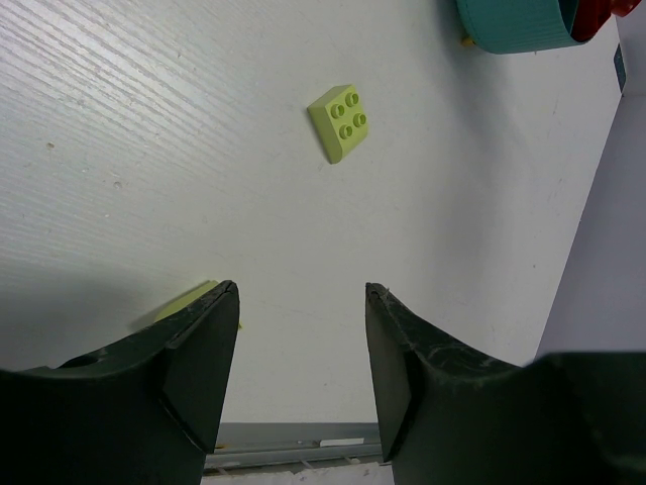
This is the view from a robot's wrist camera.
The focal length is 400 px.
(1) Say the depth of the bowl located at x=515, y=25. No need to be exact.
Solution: 13 in
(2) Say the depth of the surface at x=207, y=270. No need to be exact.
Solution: 10 in
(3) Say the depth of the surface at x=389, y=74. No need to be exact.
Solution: 13 in
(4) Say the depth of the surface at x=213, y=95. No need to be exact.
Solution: 9 in
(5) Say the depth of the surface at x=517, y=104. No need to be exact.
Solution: 19 in
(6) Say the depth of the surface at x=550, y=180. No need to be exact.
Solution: 24 in
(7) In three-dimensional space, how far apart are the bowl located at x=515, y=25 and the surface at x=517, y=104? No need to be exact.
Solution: 7 in
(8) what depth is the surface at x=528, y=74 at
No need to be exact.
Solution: 19 in
